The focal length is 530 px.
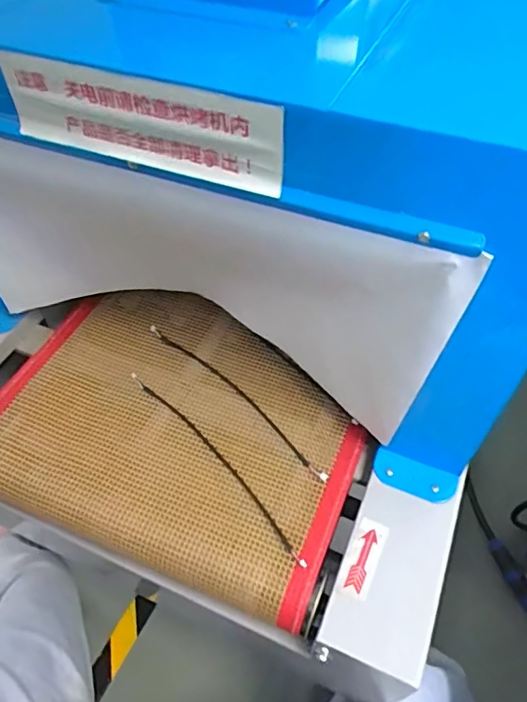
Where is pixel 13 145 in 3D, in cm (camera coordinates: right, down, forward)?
(-21.7, -17.9, 46.3)

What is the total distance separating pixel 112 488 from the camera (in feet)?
1.850

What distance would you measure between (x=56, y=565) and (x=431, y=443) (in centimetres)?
55.6

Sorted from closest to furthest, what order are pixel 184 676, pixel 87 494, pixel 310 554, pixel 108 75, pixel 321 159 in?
pixel 321 159
pixel 108 75
pixel 310 554
pixel 87 494
pixel 184 676

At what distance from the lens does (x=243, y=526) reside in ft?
1.683

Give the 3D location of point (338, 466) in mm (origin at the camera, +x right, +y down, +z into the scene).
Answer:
(76, 116, 536)

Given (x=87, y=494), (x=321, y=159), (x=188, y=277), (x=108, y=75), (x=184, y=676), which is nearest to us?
(x=321, y=159)

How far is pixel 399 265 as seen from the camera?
1.184 feet

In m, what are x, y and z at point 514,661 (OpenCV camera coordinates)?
(0.479, 0.594, 1.016)

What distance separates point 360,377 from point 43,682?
481 millimetres

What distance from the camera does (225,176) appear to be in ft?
1.257

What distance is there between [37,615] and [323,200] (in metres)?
0.614

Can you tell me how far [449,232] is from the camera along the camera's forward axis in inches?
12.45

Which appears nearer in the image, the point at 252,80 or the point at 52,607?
the point at 252,80

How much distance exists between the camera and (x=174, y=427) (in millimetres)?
585

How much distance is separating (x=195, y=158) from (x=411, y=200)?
16.2 cm

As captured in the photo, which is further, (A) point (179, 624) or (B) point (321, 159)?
(A) point (179, 624)

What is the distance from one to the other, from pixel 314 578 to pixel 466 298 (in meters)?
0.284

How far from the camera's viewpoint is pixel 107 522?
1.787 ft

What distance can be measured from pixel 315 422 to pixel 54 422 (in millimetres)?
292

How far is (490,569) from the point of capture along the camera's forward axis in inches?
44.03

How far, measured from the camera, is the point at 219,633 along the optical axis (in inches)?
41.50

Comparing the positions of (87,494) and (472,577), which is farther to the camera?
(472,577)
